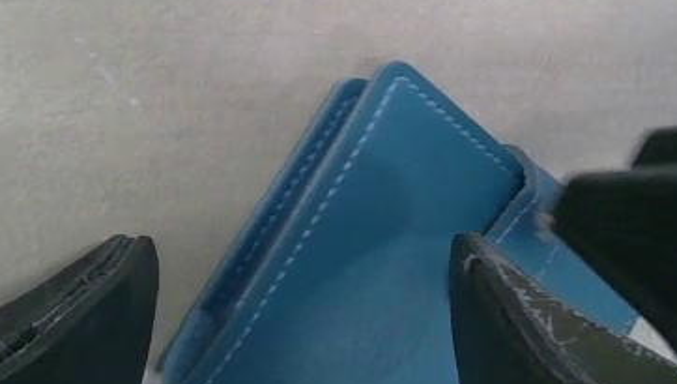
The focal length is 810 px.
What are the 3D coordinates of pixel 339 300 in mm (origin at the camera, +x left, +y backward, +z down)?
(0, -163, 21)

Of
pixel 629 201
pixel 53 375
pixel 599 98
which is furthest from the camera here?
pixel 599 98

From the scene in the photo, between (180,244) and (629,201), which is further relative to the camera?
(180,244)

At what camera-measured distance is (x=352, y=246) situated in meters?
0.161

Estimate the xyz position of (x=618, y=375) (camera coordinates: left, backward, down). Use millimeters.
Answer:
(-29, -85, 19)

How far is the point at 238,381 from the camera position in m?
0.155

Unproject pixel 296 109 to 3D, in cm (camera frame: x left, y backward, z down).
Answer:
(0.9, -16.7, -1.7)

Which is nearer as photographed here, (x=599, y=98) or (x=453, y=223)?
(x=453, y=223)

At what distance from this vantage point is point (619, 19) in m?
0.213

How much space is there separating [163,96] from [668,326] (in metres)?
0.100

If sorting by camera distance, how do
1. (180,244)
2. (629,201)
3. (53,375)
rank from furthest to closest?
(180,244), (629,201), (53,375)

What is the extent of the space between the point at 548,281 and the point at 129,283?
0.331 feet

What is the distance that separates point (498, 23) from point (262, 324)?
0.092 metres

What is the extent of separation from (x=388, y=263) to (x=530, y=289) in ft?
0.178

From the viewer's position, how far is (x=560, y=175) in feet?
0.698

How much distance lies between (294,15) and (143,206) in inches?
1.91

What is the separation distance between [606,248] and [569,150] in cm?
7.1

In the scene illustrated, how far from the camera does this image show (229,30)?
6.13 inches

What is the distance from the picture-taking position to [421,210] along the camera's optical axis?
16.8 cm

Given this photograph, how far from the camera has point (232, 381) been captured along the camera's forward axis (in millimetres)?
154

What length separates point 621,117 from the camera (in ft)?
0.725

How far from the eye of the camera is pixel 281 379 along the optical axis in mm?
160

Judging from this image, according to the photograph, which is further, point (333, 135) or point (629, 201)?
point (333, 135)
